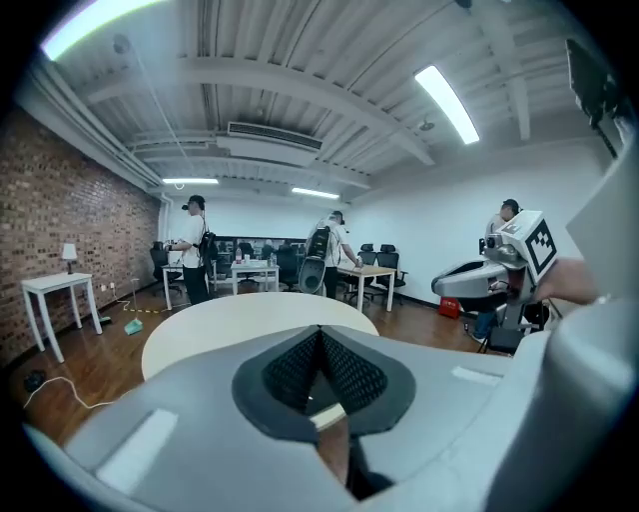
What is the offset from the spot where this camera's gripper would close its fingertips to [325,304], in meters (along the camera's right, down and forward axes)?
(0.035, 0.274, 0.807)

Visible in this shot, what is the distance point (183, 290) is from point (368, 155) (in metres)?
5.141

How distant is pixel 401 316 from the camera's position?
2.244 m

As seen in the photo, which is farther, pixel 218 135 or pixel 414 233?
pixel 414 233

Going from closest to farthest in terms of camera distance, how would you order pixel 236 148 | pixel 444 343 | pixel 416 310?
pixel 444 343 → pixel 236 148 → pixel 416 310

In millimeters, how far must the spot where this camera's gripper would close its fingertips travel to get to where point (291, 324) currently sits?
630

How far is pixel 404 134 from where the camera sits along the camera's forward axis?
1.710m

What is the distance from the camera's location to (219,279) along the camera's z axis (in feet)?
13.189

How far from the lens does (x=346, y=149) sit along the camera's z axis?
2579 millimetres

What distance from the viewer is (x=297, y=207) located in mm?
4755

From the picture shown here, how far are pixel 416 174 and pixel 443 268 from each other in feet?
6.354

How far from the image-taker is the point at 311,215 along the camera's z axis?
5001mm

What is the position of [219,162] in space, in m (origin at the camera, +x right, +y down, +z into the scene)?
(-2.276, -2.052, 2.769)

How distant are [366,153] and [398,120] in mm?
1049

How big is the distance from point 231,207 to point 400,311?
493.2 cm

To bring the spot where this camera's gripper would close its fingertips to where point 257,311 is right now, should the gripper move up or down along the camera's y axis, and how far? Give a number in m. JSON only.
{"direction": "down", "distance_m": 0.274}

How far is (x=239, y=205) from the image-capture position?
13.244ft

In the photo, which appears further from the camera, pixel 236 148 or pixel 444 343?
pixel 236 148

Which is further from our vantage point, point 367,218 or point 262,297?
point 367,218

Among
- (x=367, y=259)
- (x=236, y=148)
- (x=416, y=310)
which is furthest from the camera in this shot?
(x=367, y=259)

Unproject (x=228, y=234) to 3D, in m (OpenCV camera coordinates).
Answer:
(-2.671, -0.527, 4.030)

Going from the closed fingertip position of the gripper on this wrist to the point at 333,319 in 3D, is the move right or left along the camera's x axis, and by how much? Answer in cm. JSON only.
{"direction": "right", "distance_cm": 6.7}

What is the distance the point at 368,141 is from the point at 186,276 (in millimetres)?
3424

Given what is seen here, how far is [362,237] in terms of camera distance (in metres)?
4.196

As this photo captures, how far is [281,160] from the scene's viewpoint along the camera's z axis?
2441 mm

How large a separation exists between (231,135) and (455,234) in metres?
3.868

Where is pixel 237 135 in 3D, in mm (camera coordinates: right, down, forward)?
(-1139, -1627, 1632)
